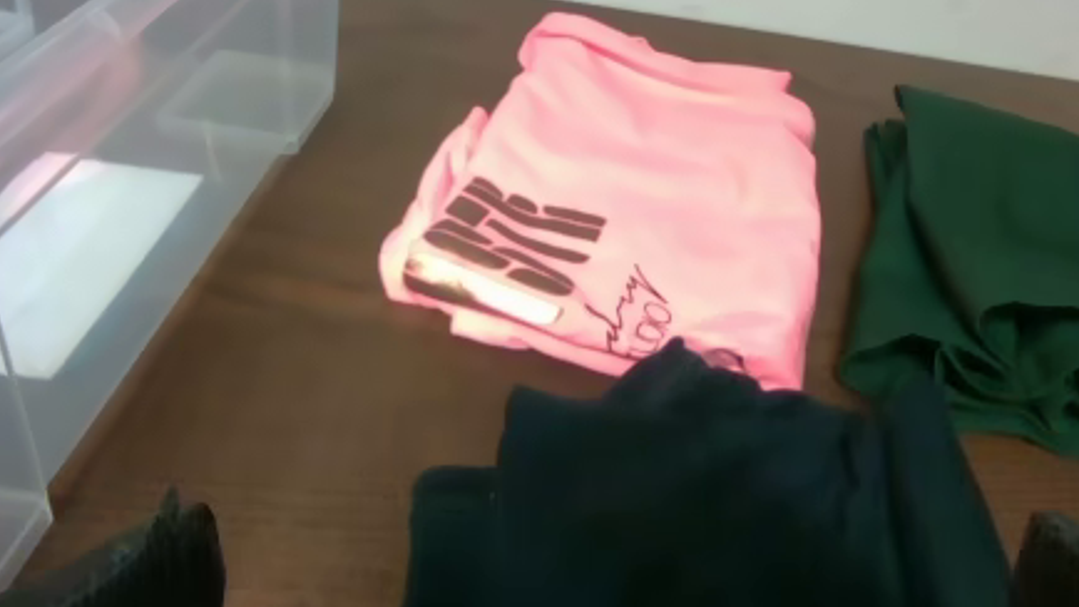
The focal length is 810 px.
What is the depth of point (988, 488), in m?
0.306
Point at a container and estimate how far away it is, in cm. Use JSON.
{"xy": [100, 33], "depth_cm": 20.4}
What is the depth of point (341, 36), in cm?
49.6
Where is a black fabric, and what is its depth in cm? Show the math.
Position in the image: (712, 563)
Endpoints: (413, 534), (993, 534)
Span in the image = 993 − 413 = 580 px
Actual span ≈ 17.6 cm
Depth = focal length × actual span ÷ span in the image = 810 × 17.6 ÷ 580 = 24.6 cm
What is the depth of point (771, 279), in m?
0.345
